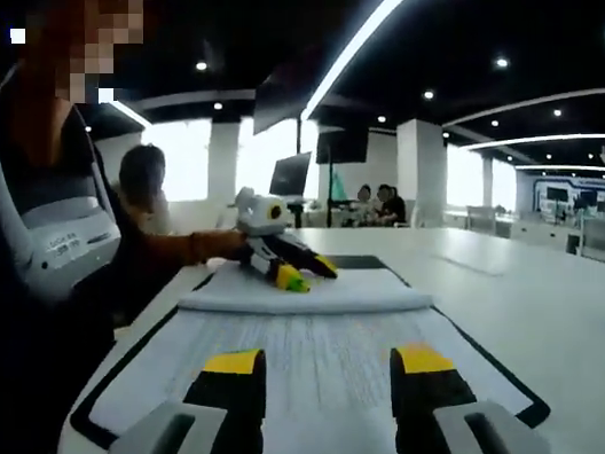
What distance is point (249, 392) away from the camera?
70 millimetres

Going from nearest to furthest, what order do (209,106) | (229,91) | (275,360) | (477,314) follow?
1. (275,360)
2. (477,314)
3. (229,91)
4. (209,106)

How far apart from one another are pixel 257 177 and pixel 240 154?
2.013ft

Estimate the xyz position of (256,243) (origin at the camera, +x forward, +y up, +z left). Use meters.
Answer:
(0.382, -0.026, 0.074)

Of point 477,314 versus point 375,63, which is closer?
point 477,314

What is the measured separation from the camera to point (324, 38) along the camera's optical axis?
236.9 cm

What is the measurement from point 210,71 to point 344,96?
2.418 metres

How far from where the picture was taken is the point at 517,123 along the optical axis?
121.72 inches

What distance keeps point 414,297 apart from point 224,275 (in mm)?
296

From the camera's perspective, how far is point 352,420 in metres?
0.112

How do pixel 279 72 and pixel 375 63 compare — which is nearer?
pixel 279 72

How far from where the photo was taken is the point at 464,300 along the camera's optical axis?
10.64 inches

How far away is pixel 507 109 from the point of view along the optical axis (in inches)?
106.58

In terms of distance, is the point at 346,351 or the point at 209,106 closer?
the point at 346,351

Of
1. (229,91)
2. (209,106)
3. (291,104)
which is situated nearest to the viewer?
(291,104)

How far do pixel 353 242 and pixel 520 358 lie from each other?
61.2cm

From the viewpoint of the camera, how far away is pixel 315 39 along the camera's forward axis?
7.894ft

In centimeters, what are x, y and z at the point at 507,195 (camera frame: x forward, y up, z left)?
(471.7, 92.7, -536.7)

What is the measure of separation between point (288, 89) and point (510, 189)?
21.964ft

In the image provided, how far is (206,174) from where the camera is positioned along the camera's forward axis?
4656 millimetres

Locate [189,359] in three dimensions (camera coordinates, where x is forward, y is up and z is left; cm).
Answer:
(17.1, -11.2, 10.1)

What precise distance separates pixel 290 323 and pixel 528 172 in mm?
7699

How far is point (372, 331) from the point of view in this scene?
22.1cm
